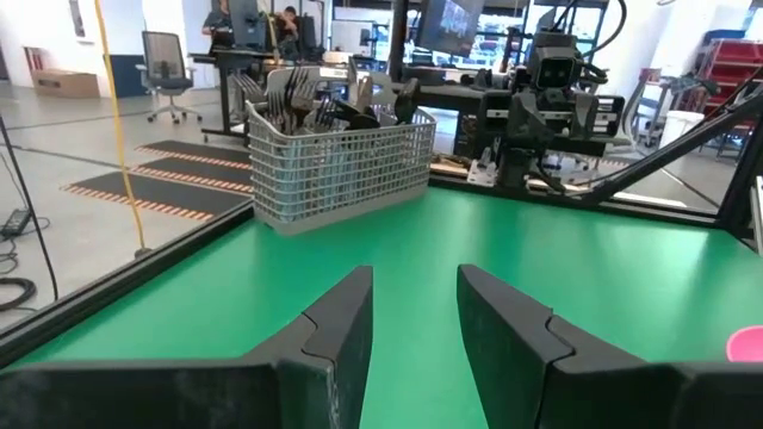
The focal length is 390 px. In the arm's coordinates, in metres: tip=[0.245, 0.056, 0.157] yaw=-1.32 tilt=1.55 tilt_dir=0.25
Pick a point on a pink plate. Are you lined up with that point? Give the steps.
Pink plate: pixel (745, 341)
Going straight down, the gripper lands: below the image
Error right in the image: about 0.313 m
Error up in the image: about 0.177 m
Image right, in the arm's axes = (cos(yaw), sin(yaw)) = (cos(-1.32), sin(-1.32)) = (0.248, -0.969)
Image up, in the arm's axes = (-sin(yaw), cos(yaw)) = (0.969, 0.248)
Move = error right * image right + error up * image up = 0.313 * (0.248, -0.969) + 0.177 * (0.969, 0.248) = (0.249, -0.259) m
New position = tip + move = (0.245, 0.056) + (0.249, -0.259) = (0.494, -0.203) m
Distance to move = sqrt(0.249^2 + (-0.259)^2) = 0.359 m
Lined up (within 0.02 m)? 0.359 >= 0.02, so no
